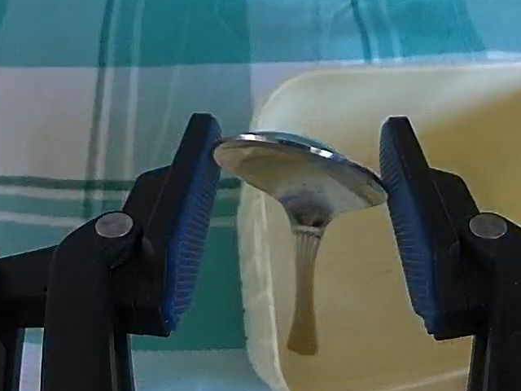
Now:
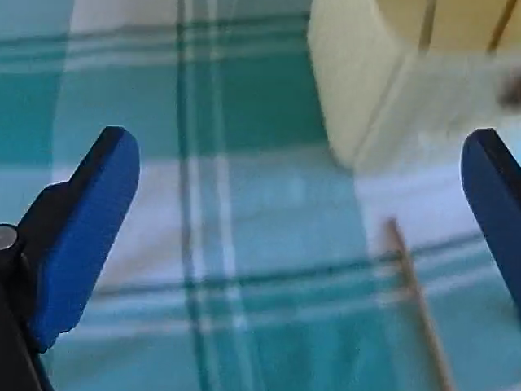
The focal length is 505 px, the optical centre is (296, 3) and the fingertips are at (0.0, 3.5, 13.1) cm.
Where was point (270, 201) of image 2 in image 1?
out of view
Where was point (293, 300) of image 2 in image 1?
out of view
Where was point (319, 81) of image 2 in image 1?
[243, 272]
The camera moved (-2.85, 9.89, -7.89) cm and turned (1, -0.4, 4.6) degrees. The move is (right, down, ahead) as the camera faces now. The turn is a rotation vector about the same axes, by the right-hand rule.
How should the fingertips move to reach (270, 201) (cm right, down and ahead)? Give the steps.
Same point in image 1: out of view, so can't triangulate
Depth by eye ~ 26.4 cm
Right of the camera ~ -1.4 cm
Down from the camera ~ 11.0 cm
Offset = (right, down, depth) - fingertips = (-1.4, 11.0, 26.4) - (0.0, 3.5, 13.1) = (-1.4, 7.5, 13.3) cm
Between the fingers? no
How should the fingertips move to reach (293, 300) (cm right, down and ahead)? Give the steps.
Same point in image 1: out of view, so can't triangulate
Depth by eye ~ 22.9 cm
Right of the camera ~ -0.2 cm
Down from the camera ~ 15.4 cm
Offset = (right, down, depth) - fingertips = (-0.2, 15.4, 22.9) - (0.0, 3.5, 13.1) = (-0.2, 11.9, 9.8) cm
Between the fingers? no
